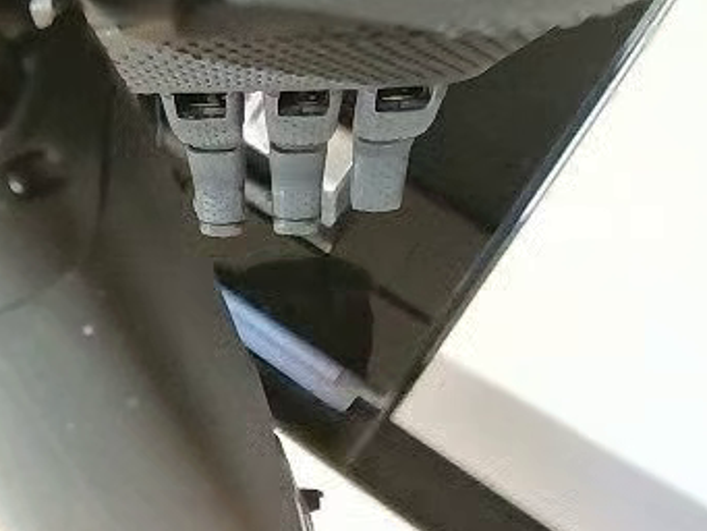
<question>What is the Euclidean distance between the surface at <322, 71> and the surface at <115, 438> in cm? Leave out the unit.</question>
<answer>5.8</answer>
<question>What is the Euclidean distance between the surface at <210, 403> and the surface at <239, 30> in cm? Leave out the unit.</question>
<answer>3.8</answer>
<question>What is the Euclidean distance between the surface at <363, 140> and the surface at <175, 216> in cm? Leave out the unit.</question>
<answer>11.0</answer>
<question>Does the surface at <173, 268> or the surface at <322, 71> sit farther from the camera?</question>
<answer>surface at <322, 71></answer>
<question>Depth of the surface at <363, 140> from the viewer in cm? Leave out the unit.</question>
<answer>16.9</answer>
